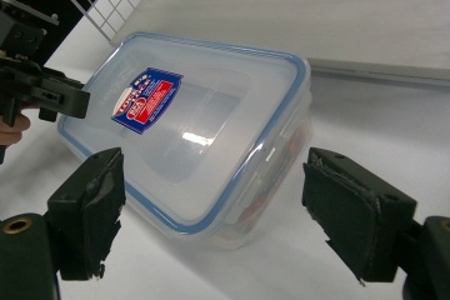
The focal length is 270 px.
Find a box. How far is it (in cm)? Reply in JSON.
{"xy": [199, 103], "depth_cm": 17.2}
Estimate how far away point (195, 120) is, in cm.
16.7
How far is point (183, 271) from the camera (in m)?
0.20
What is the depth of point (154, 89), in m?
0.20
